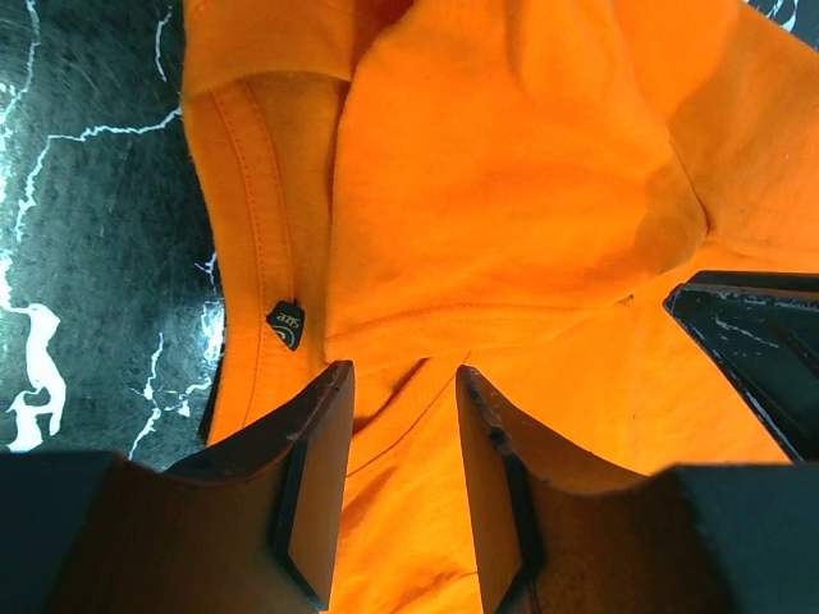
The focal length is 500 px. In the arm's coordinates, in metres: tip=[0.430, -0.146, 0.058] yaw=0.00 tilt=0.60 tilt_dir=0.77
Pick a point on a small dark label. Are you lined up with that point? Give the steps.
Small dark label: pixel (286, 320)
Going straight down, the gripper lands at: (368, 332)
Offset right in the image ≈ -0.027 m
Offset up in the image ≈ 0.008 m
Image right, in the arm's axes = (cos(yaw), sin(yaw)) = (cos(0.00), sin(0.00)) = (1.000, 0.000)
Image up, in the arm's axes = (-sin(yaw), cos(yaw)) = (0.000, 1.000)
Move = offset right · image right + offset up · image up = -0.027 · (1.000, 0.000) + 0.008 · (0.000, 1.000) = (-0.027, 0.008) m
New position = tip + move = (0.430, -0.146) + (-0.027, 0.008) = (0.403, -0.138) m
Length of the move = √((-0.027)² + 0.008²) = 0.028 m
Lined up (within 0.02 m)? 0.028 ≥ 0.02, so no
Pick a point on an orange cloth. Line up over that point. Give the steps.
Orange cloth: pixel (484, 184)
Going straight down, the gripper lands at: (368, 332)
Offset right in the image ≈ 0.045 m
Offset up in the image ≈ 0.047 m
Image right, in the arm's axes = (cos(yaw), sin(yaw)) = (cos(0.00), sin(0.00)) = (1.000, 0.000)
Image up, in the arm's axes = (-sin(yaw), cos(yaw)) = (0.000, 1.000)
Move = offset right · image right + offset up · image up = 0.045 · (1.000, 0.000) + 0.047 · (0.000, 1.000) = (0.045, 0.047) m
New position = tip + move = (0.430, -0.146) + (0.045, 0.047) = (0.475, -0.099) m
Length of the move = √(0.045² + 0.047²) = 0.065 m
Already lined up (within 0.02 m)? 0.065 ≥ 0.02, so no
